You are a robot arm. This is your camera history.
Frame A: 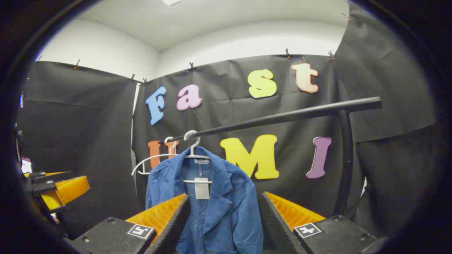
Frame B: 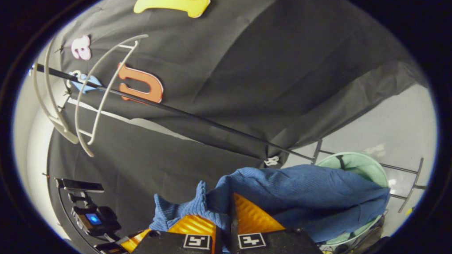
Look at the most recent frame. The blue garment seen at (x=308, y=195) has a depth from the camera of 13.1cm.
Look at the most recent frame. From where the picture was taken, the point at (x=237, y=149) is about 96.6cm away.
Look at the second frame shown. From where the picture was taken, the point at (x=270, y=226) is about 7.4cm away.
